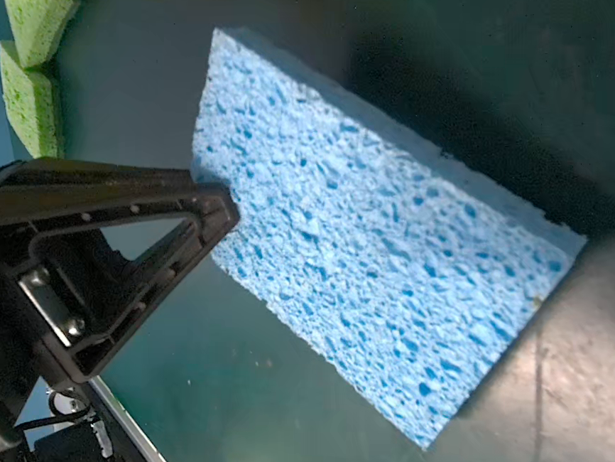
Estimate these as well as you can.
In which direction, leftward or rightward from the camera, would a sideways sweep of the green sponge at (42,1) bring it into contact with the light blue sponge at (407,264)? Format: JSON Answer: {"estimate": "rightward"}
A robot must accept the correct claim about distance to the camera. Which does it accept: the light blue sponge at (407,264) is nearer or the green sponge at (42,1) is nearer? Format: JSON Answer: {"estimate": "the light blue sponge is nearer"}
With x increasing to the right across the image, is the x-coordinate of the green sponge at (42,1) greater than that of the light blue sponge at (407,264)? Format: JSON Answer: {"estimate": "no"}
